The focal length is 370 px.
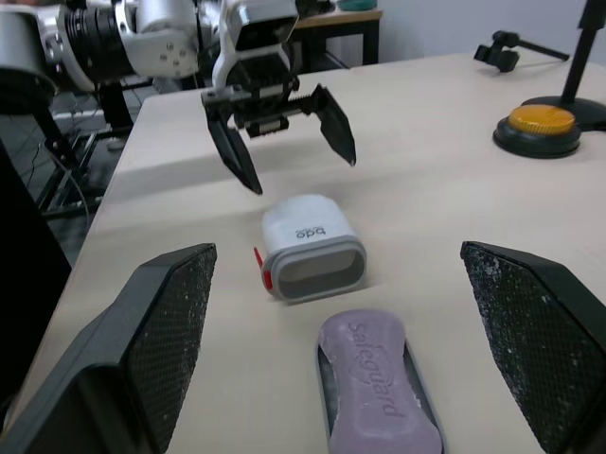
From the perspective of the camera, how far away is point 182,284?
79mm

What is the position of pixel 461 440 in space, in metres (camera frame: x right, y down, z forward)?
(0.071, 0.097, 0.169)

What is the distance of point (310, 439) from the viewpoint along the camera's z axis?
0.176m

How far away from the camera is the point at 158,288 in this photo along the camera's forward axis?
0.228 feet

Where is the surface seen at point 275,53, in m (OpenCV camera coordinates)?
(-0.024, -0.131, 0.273)

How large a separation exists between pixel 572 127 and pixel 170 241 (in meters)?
0.409

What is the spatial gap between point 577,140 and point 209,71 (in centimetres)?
36.6

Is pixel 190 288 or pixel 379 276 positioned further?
pixel 379 276

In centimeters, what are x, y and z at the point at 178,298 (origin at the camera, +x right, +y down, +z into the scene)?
(-2.6, 1.4, 7.6)

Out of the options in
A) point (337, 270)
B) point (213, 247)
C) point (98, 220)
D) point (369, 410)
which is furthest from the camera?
point (98, 220)

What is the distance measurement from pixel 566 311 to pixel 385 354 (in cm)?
12.7

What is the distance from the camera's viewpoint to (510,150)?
0.392 meters

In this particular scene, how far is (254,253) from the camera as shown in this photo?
29.6 centimetres

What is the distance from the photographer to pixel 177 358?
7.4 cm

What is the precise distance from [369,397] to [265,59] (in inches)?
9.28

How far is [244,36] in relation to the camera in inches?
9.70

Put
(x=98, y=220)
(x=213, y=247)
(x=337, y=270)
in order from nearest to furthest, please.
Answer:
(x=213, y=247) < (x=337, y=270) < (x=98, y=220)

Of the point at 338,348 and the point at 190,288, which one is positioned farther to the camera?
the point at 338,348

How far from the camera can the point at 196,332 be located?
0.282 ft

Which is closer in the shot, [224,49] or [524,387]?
[524,387]

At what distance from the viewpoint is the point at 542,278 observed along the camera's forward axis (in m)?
0.072

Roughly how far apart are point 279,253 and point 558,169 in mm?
301

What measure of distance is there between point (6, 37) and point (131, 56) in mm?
90
